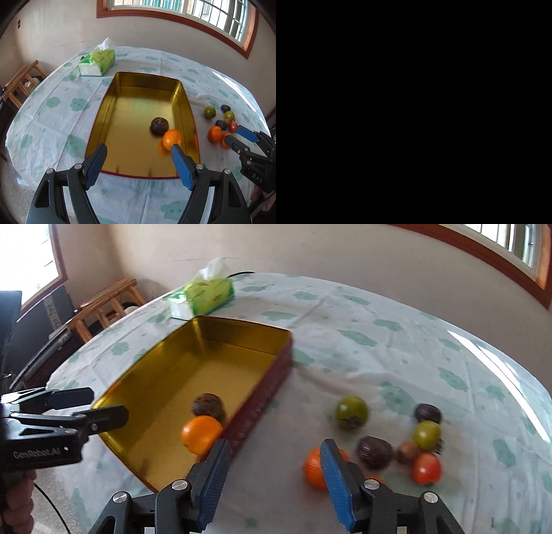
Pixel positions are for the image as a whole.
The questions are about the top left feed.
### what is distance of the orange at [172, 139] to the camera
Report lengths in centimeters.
17.7 cm.

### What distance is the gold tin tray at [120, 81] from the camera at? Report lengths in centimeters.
It's about 27.6 cm away.

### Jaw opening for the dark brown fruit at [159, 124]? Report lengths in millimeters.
About 36 mm across.

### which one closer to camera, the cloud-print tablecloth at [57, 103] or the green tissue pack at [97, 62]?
The cloud-print tablecloth, I think.

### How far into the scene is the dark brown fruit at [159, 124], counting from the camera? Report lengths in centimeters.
The dark brown fruit at [159, 124] sits about 20.4 cm away.

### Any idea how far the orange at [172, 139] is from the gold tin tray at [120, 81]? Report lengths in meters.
0.199 m or so.

